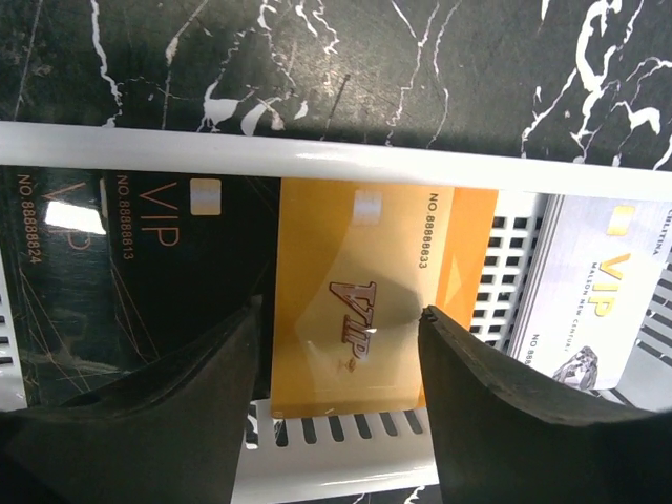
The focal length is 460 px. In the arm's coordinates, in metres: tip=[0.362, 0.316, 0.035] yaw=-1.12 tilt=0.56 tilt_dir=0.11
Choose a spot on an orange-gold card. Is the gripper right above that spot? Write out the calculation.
Orange-gold card: at (382, 242)
Where the gripper would land: (336, 314)
Offset right in the image ≈ 0.015 m
Offset up in the image ≈ 0.024 m
Image right, in the arm's axes = (cos(yaw), sin(yaw)) = (cos(-1.12), sin(-1.12)) = (0.436, -0.900)
Image up, in the arm's axes = (-sin(yaw), cos(yaw)) = (0.900, 0.436)
Move = offset right × image right + offset up × image up = 0.015 × (0.436, -0.900) + 0.024 × (0.900, 0.436) = (0.028, -0.003) m
Goal = tip + move = (0.362, 0.316) + (0.028, -0.003) = (0.390, 0.313) m
Length of the move = √(0.028² + (-0.003)²) = 0.028 m
Lined up (within 0.02 m)? 0.028 ≥ 0.02, so no
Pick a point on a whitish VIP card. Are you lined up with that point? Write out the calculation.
Whitish VIP card: at (611, 236)
Where the gripper would land: (336, 314)
Offset right in the image ≈ 0.104 m
Offset up in the image ≈ 0.018 m
Image right, in the arm's axes = (cos(yaw), sin(yaw)) = (cos(-1.12), sin(-1.12)) = (0.436, -0.900)
Image up, in the arm's axes = (-sin(yaw), cos(yaw)) = (0.900, 0.436)
Move = offset right × image right + offset up × image up = 0.104 × (0.436, -0.900) + 0.018 × (0.900, 0.436) = (0.062, -0.086) m
Goal = tip + move = (0.362, 0.316) + (0.062, -0.086) = (0.424, 0.230) m
Length of the move = √(0.062² + (-0.086)²) = 0.106 m
Lined up (within 0.02 m)? 0.106 ≥ 0.02, so no
